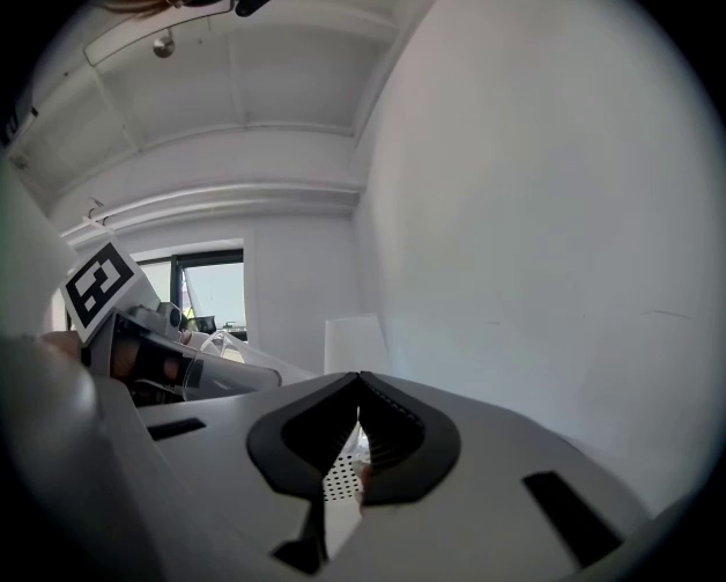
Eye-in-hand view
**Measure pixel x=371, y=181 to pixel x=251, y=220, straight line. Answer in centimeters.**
116.4

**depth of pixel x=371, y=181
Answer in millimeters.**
1157

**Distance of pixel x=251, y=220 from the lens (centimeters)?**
142.7

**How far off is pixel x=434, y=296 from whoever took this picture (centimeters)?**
70.6

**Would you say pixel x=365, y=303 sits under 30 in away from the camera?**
No

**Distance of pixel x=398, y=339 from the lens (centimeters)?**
102.3

